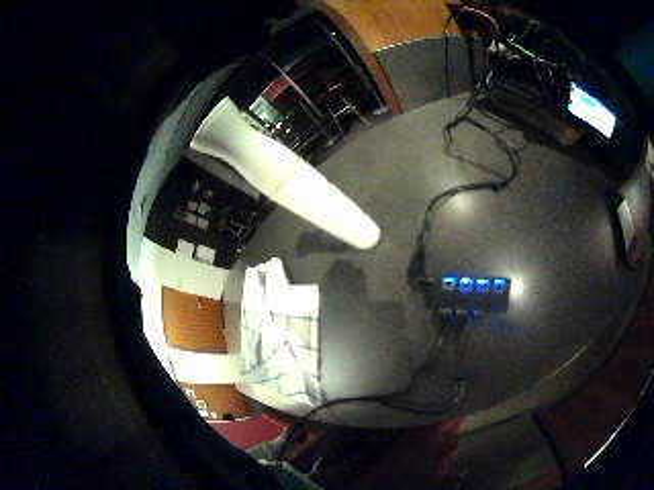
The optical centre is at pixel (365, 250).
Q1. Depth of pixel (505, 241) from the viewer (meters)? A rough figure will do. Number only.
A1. 0.16

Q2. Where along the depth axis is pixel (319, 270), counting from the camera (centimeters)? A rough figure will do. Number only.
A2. 31

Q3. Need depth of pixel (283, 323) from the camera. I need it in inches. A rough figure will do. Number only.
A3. 12

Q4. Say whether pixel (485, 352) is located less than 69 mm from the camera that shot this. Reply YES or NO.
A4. NO

